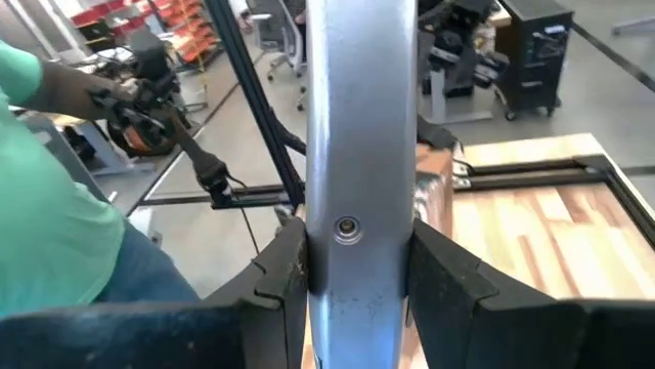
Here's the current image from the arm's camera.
camera depth of the point at (509, 28):
2.1 meters
viewer distance to the point at (358, 108):
0.1 meters
the point at (114, 180) behind the point at (28, 284) (depth):
2.5 meters
